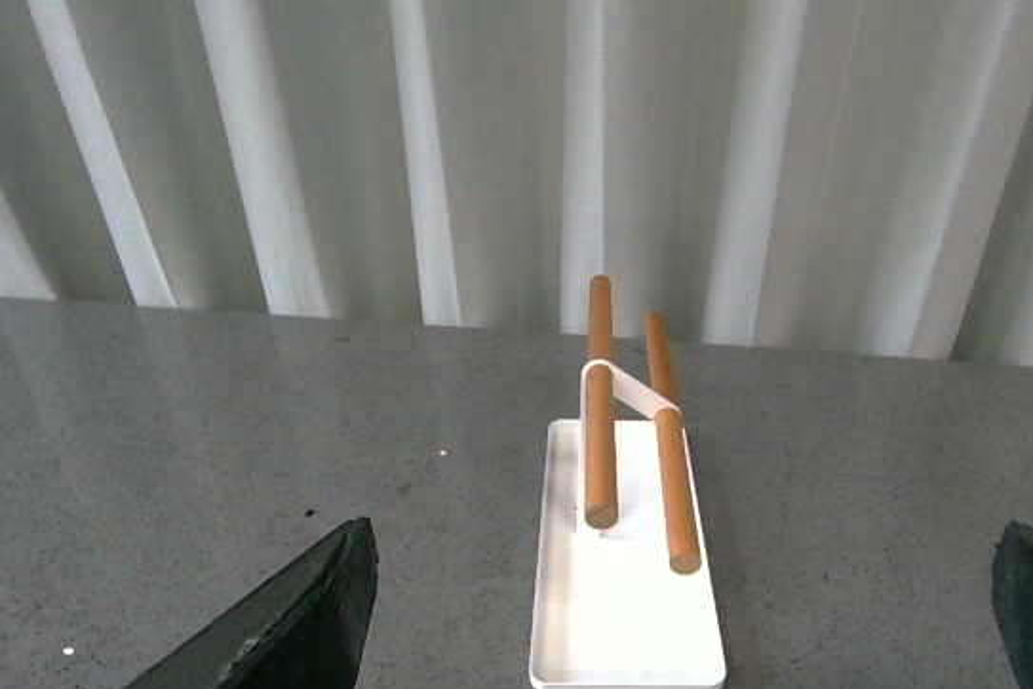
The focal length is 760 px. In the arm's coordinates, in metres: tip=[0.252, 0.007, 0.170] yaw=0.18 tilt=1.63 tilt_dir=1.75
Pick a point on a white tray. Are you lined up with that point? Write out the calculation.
White tray: at (623, 627)
Going straight down, the gripper lands: below the image
Error right in the image ≈ 0.007 m
Error up in the image ≈ 0.252 m
Image right, in the arm's axes = (cos(yaw), sin(yaw)) = (cos(0.18), sin(0.18)) = (0.984, 0.179)
Image up, in the arm's axes = (-sin(yaw), cos(yaw)) = (-0.179, 0.984)
Move = error right · image right + error up · image up = 0.007 · (0.984, 0.179) + 0.252 · (-0.179, 0.984) = (-0.038, 0.249) m
Goal = tip + move = (0.252, 0.007) + (-0.038, 0.249) = (0.214, 0.256) m
Distance to move = √((-0.038)² + 0.249²) = 0.252 m
Lined up (within 0.02 m)? 0.252 ≥ 0.02, so no
